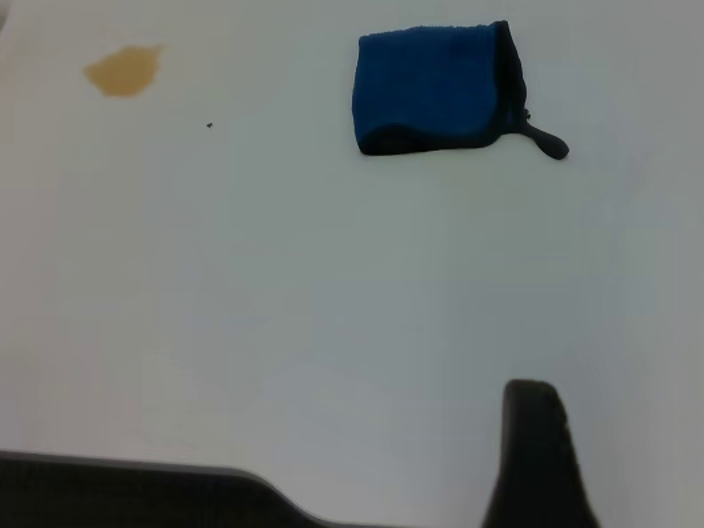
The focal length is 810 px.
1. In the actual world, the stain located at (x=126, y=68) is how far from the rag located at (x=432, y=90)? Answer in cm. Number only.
24.2
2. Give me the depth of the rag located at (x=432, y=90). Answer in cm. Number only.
59.2
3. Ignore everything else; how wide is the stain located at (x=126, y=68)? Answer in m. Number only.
0.052
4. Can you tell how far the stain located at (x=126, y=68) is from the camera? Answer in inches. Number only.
25.0
